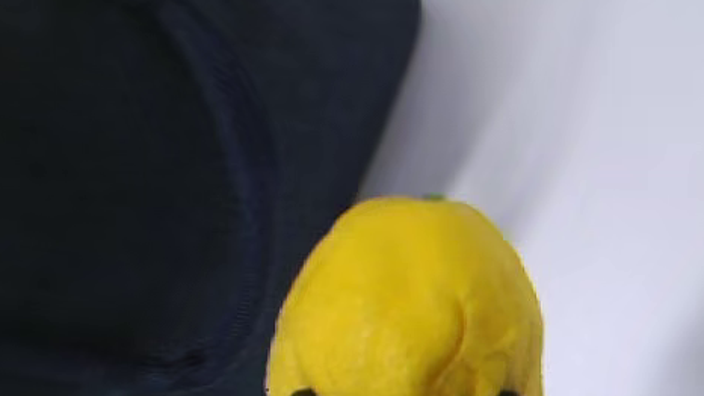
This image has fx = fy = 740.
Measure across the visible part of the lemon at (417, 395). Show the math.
Physical span ~ 4.5 cm
Opposite edges: (269, 395), (541, 395)
Apparent span = 541 - 269 = 272 px
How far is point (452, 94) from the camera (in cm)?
31.5
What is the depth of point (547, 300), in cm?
29.0
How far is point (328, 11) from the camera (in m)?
0.255
